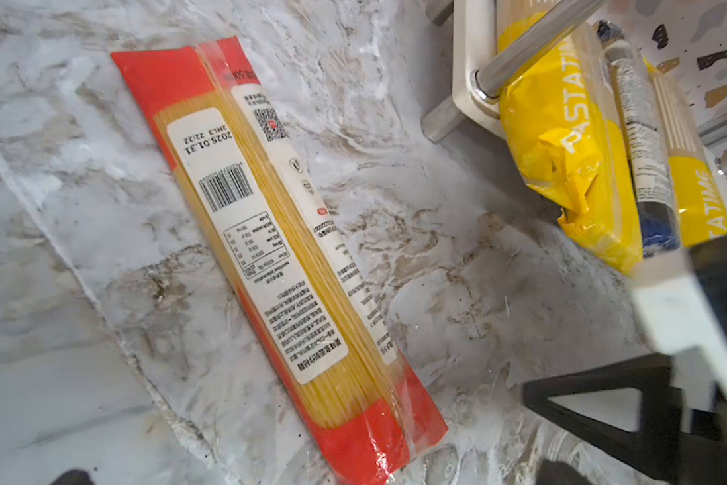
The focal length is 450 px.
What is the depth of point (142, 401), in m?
0.226
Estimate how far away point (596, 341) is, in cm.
44.0
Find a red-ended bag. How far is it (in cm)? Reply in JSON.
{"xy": [363, 404], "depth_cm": 25.4}
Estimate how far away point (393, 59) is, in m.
0.430
